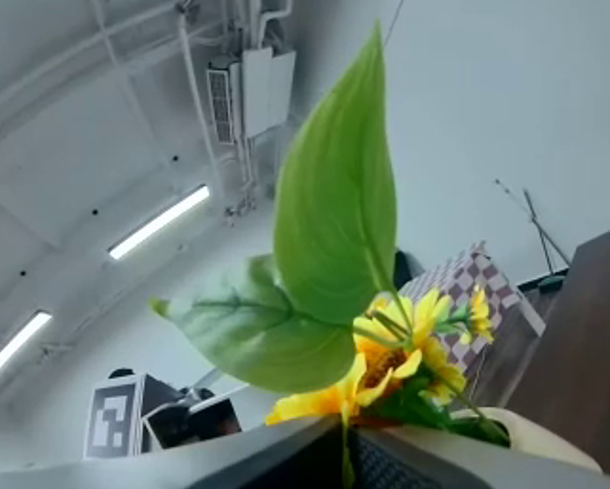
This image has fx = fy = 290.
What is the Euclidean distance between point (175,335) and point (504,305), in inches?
About 152.9 in.

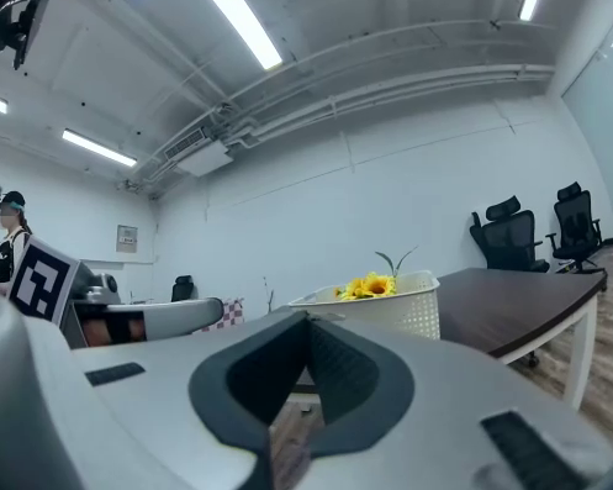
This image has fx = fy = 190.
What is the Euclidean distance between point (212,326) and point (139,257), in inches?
About 125.9 in.

